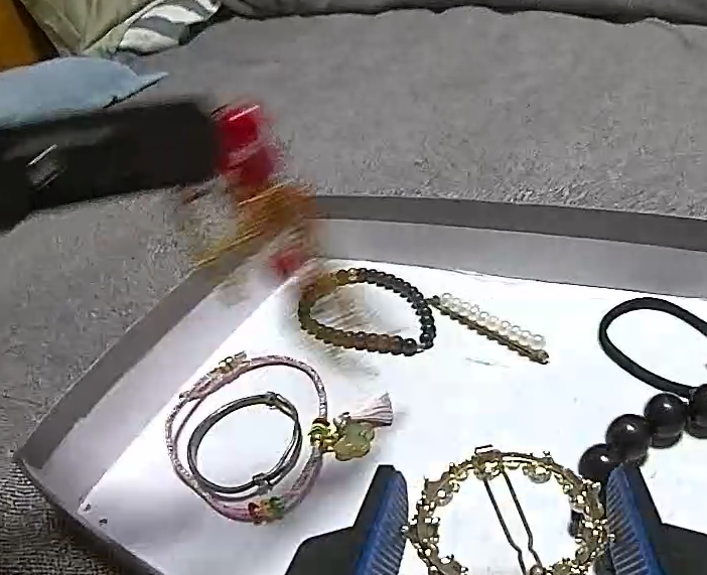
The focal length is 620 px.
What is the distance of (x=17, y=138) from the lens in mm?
96

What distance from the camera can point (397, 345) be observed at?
0.246 m

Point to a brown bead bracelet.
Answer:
(365, 313)

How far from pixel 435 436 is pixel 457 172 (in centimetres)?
19.9

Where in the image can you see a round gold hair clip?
(511, 530)

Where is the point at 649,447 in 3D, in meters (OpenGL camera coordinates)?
(0.090, -0.049, -0.171)

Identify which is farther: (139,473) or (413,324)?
(413,324)

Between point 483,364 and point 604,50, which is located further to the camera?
point 604,50

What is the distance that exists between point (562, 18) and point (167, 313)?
0.548 meters

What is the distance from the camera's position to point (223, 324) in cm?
28.6

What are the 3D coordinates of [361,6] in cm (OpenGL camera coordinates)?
(-0.6, 39.1, -80.7)

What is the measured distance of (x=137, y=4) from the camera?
39.82 inches

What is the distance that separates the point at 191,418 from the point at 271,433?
0.041 meters

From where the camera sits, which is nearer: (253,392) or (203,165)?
(203,165)

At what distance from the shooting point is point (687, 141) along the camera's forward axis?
333 millimetres

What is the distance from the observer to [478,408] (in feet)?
0.688

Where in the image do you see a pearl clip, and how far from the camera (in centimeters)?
[496,323], 24.3 centimeters

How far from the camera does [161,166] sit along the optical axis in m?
0.118

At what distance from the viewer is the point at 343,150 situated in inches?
16.98

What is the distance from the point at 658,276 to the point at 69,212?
456 millimetres
